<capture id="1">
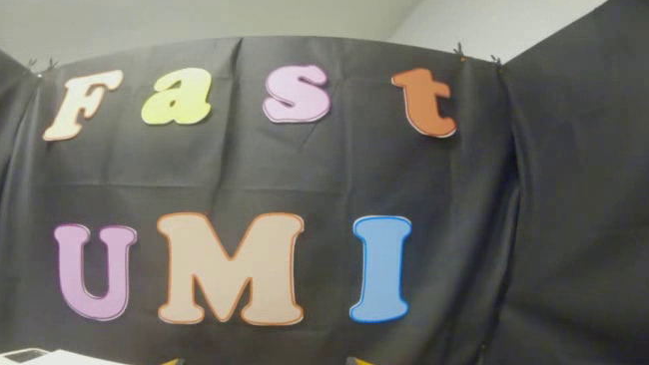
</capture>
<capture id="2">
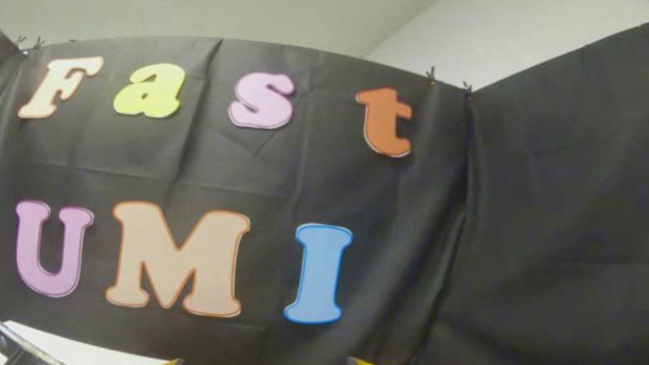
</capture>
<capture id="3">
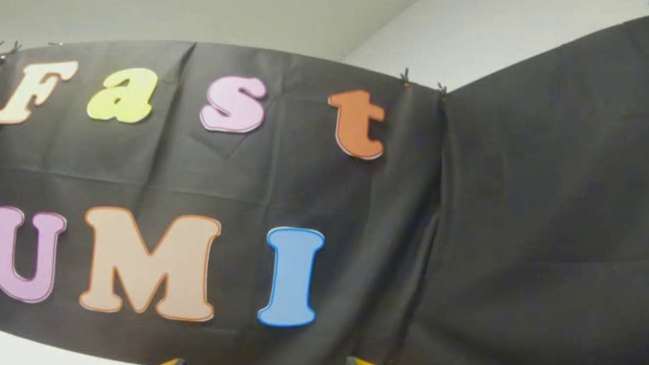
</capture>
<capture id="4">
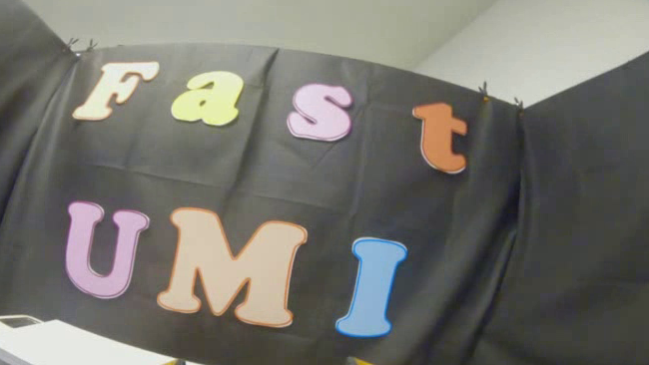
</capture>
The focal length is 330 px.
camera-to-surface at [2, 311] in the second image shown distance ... 19.7 inches
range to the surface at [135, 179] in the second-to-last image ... 29.9 inches
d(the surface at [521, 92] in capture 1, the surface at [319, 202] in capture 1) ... 32.6 inches
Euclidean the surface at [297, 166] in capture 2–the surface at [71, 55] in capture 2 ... 36.8 inches
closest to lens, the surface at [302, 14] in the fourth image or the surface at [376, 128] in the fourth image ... The surface at [376, 128] in the fourth image
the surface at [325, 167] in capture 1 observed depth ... 33.4 inches
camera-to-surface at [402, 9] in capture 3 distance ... 80.7 inches
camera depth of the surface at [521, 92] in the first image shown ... 36.1 inches
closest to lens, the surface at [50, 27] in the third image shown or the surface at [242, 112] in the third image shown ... The surface at [242, 112] in the third image shown
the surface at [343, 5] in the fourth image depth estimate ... 78.9 inches
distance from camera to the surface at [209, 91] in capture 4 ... 37.3 inches
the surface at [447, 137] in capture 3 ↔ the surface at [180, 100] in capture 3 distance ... 35.5 inches
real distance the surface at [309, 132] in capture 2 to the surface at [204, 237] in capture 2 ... 18.1 inches
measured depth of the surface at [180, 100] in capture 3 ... 34.7 inches
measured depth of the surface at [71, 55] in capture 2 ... 31.2 inches
